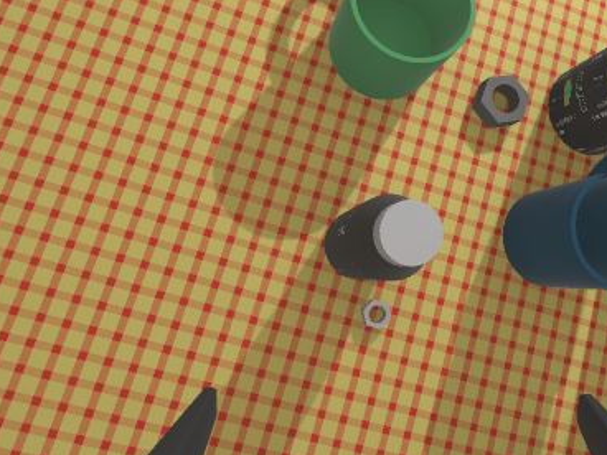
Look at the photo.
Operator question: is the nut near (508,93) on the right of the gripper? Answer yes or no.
yes
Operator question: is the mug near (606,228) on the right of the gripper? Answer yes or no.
yes
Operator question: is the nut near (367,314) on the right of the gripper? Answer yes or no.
no
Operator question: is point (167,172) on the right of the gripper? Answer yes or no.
no
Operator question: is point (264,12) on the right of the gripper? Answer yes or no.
no
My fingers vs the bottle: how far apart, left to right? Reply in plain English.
For the bottle: 0.002 m left.
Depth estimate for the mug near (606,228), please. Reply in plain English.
Its depth is about 0.402 m.
